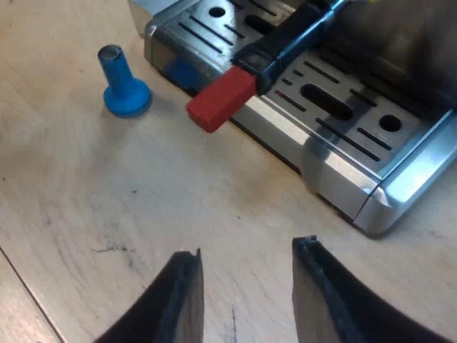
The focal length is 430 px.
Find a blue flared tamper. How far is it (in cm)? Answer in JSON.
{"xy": [123, 86], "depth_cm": 44.7}
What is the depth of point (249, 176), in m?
0.42
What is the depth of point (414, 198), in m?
0.36
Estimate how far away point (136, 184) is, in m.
0.42
